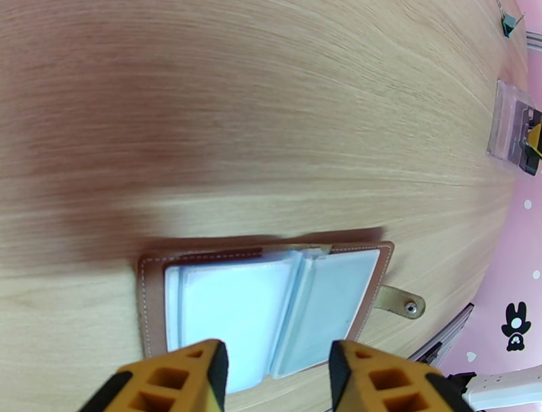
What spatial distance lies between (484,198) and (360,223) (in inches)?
10.70

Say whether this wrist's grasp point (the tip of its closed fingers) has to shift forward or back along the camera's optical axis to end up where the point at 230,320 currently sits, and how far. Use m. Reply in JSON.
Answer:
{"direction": "forward", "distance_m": 0.039}

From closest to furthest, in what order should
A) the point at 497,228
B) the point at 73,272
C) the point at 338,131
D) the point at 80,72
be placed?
the point at 80,72, the point at 73,272, the point at 338,131, the point at 497,228

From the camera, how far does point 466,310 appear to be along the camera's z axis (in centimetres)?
55.7

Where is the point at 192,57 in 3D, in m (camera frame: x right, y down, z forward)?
(-0.030, -0.057, 0.089)

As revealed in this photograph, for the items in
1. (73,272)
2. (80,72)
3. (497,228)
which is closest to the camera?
(80,72)

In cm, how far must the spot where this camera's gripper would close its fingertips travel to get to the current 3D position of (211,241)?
5.6

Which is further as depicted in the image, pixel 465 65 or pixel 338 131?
pixel 465 65

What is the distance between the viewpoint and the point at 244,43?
0.096 meters

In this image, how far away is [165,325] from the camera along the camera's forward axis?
114 mm

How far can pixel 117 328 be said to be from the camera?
0.111m

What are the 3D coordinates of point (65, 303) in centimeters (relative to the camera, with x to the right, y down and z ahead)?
(-9.2, 4.0, 9.3)

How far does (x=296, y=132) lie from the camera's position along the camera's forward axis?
4.86 inches

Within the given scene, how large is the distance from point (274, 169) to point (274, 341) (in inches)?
3.79

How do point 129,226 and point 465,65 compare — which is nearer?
point 129,226

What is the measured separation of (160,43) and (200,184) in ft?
0.191

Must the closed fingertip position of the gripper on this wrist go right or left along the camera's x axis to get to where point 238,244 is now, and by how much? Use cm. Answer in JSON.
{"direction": "left", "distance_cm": 1.9}

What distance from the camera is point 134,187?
0.096 metres

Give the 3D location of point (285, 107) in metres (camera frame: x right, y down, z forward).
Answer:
(0.005, -0.045, 0.116)

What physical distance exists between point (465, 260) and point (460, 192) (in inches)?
6.47

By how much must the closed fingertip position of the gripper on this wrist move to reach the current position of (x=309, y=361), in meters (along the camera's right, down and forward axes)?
(0.022, 0.055, 0.087)

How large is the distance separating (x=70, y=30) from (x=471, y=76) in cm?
29.7

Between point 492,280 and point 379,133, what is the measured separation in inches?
26.70

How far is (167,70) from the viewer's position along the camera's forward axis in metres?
0.086

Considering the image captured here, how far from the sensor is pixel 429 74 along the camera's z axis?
158 millimetres

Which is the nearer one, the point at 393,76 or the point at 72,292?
the point at 72,292

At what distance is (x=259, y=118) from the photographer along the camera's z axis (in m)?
0.112
